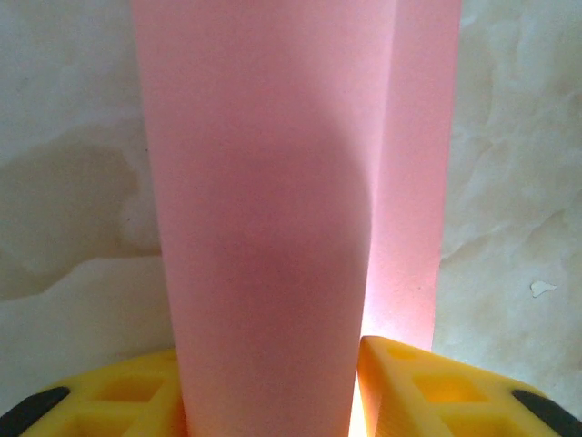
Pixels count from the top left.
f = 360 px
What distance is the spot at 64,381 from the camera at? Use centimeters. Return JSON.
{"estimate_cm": 6.7}
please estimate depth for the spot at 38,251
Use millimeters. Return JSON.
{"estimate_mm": 69}
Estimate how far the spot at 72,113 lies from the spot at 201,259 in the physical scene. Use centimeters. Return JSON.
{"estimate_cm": 3.8}
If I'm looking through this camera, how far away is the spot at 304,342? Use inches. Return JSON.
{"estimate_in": 2.4}
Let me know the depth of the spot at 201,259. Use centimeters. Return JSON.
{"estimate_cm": 5.5}
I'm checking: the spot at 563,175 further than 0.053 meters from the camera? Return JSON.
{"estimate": true}
